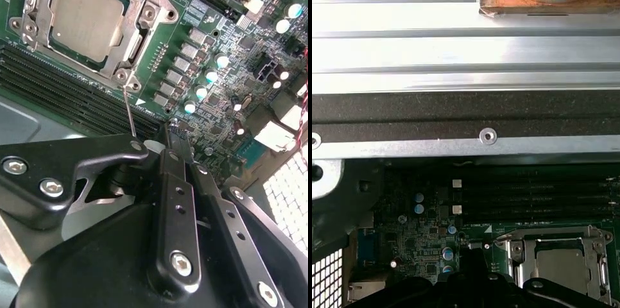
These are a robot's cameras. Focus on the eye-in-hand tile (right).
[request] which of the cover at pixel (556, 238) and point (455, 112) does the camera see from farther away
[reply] cover at pixel (556, 238)
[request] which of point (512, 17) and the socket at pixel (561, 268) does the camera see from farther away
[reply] point (512, 17)
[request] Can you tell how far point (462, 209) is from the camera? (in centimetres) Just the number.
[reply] 21.3
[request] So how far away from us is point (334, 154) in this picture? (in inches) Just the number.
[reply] 2.7
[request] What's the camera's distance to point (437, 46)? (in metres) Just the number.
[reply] 0.257
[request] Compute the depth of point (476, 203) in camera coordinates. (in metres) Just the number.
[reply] 0.216
